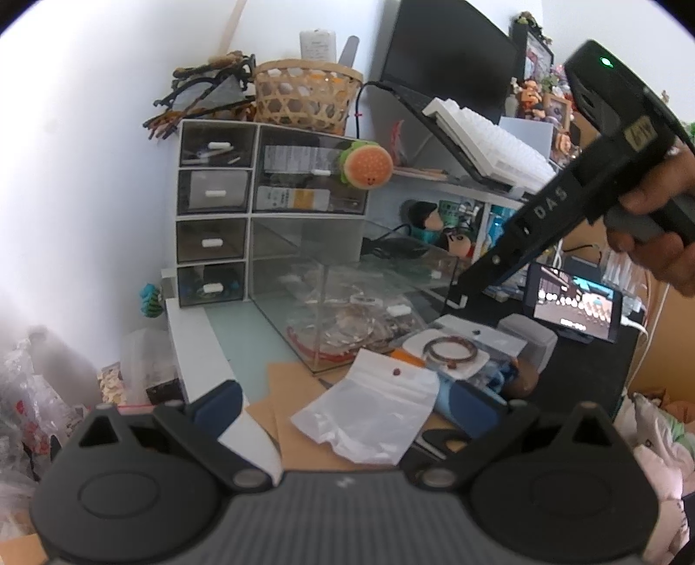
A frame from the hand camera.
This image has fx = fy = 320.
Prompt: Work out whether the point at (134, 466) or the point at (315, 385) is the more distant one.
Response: the point at (315, 385)

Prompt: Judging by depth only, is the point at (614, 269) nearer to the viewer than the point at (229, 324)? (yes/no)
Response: no

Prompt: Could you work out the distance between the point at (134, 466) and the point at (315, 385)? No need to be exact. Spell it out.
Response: one hundred seventy-three millimetres

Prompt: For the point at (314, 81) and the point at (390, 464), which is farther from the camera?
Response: the point at (314, 81)

